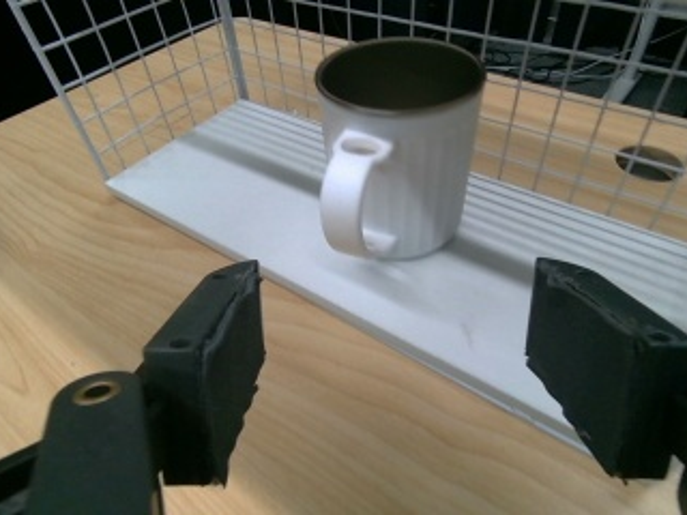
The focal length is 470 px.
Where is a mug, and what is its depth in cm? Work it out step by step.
Location: (400, 84)
Endpoints: (400, 39), (400, 258)
Size in pixels = 258 - 39 = 219 px
Actual size ~ 12.6 cm
Distance from the camera = focal length * actual size / size in pixels = 470 * 12.6 / 219 = 27.0 cm
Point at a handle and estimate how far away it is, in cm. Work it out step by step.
Location: (359, 153)
Endpoints: (354, 131), (359, 253)
Size in pixels = sqrt((359 - 354)**2 + (253 - 131)**2) = 122 px
Actual size ~ 5.7 cm
Distance from the camera = focal length * actual size / size in pixels = 470 * 5.7 / 122 = 22.0 cm
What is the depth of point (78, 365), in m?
0.263
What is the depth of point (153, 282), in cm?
30.5
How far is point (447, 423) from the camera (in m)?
0.231
